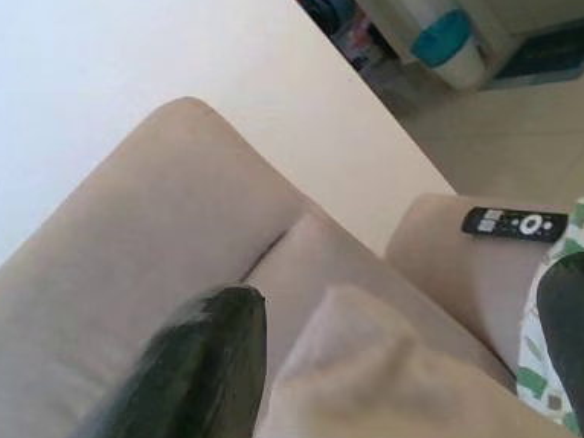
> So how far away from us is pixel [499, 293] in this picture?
That's 76.5 cm.
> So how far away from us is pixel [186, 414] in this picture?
That's 6.7 cm.
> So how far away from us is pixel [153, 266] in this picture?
That's 74.0 cm.
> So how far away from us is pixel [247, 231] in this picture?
That's 77.4 cm.
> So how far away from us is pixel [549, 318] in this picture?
That's 10.4 cm.
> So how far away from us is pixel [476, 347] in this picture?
That's 78.2 cm.
